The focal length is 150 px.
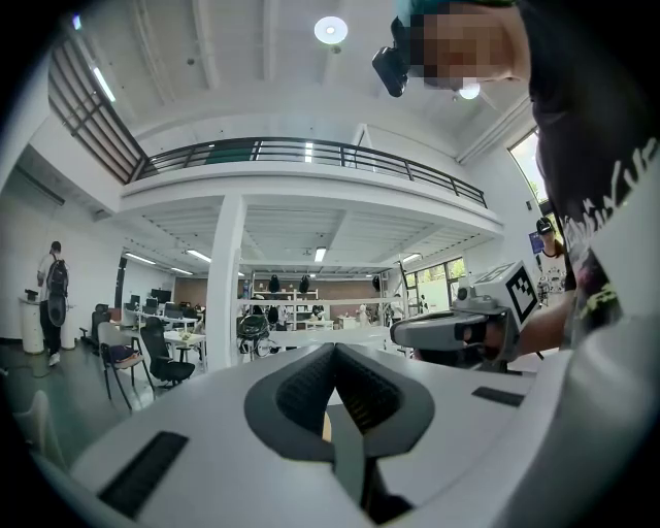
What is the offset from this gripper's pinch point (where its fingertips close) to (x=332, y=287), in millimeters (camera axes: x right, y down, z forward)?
(-10, 813, 6242)

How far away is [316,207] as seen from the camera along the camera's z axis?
2417 mm

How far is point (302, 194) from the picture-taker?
1.751 m

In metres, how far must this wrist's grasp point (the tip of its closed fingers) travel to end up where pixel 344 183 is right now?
2.131

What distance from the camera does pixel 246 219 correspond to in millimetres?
2569

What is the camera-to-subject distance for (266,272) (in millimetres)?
2206

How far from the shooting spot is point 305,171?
172.3 centimetres

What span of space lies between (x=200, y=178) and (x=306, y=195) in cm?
147.0

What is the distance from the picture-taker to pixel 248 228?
289.1 cm

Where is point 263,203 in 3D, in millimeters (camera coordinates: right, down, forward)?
(-885, -803, 1824)

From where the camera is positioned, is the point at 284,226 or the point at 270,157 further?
the point at 284,226

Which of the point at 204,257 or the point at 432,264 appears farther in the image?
the point at 432,264

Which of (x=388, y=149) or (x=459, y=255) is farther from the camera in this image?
(x=459, y=255)

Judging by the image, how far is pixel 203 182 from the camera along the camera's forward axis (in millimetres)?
1535

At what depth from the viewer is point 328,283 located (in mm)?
6352

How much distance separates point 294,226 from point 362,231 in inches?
56.31

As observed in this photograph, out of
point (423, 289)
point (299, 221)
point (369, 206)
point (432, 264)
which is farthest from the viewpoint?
point (423, 289)

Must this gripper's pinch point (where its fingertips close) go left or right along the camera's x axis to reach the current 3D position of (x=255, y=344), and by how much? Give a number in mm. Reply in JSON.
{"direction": "left", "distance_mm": 784}

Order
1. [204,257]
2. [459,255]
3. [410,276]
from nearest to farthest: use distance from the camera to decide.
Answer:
[204,257], [459,255], [410,276]

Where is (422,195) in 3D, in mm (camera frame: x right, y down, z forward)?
(1405, -1113, 2129)

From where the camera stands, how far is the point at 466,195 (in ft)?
9.419

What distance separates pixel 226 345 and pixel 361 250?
3832mm

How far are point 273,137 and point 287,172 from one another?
1.177m

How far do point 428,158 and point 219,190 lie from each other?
4624 millimetres

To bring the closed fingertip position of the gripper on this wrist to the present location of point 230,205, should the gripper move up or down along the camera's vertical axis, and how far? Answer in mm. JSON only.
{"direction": "up", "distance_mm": 756}

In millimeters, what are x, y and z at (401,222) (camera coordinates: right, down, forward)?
(1383, -883, 2916)

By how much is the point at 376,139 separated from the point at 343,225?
7.916 feet
